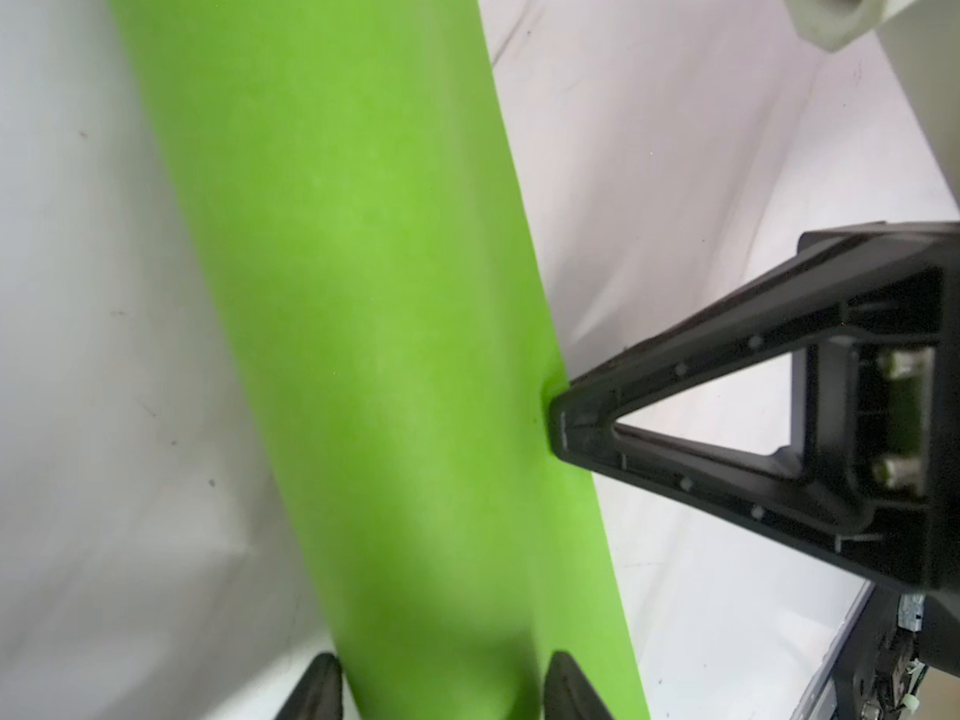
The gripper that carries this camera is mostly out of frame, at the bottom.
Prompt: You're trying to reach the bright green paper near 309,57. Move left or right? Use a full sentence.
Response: The side of the gripper that the bright green paper near 309,57 is on is the left.

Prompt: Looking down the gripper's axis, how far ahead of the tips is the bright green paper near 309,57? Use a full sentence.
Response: The axial distance from the jaws to the bright green paper near 309,57 is 16 mm.

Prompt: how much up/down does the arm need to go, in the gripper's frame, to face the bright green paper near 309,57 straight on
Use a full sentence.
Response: The TCP, moving up or down in the tool frame to center on the bright green paper near 309,57, needs to go 93 mm up.

